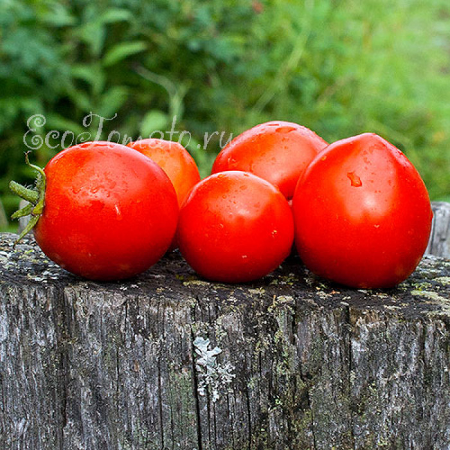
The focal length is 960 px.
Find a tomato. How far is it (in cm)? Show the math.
Pixel: (106, 211)
Opposite edges: (47, 182), (169, 243)
Size in pixels = √((169 - 47)² + (243 - 182)²) = 136 px
Real size ≈ 6.2 cm
Distance from the camera = focal length · real size / size in pixels = 960 · 6.2 / 136 = 43.8 cm
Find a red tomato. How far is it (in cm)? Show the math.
Pixel: (362, 214)
Opposite edges: (354, 137), (368, 287)
Size in pixels = √((368 - 354)² + (287 - 137)²) = 151 px
Real size ≈ 7.0 cm
Distance from the camera = focal length · real size / size in pixels = 960 · 7.0 / 151 = 44.5 cm
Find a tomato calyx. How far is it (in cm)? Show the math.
Pixel: (30, 198)
Opposite edges: (17, 243), (28, 152)
Size in pixels = √((28 - 17)² + (243 - 152)²) = 92 px
Real size ≈ 4.2 cm
Distance from the camera = focal length · real size / size in pixels = 960 · 4.2 / 92 = 43.8 cm
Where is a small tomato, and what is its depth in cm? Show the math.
Pixel: (234, 227)
Opposite edges: (177, 233), (292, 222)
Size in pixels = √((292 - 177)² + (233 - 222)²) = 116 px
Real size ≈ 5.4 cm
Distance from the camera = focal length · real size / size in pixels = 960 · 5.4 / 116 = 44.7 cm
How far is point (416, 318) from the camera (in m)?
0.42
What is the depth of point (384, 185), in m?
0.44
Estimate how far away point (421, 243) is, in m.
0.46
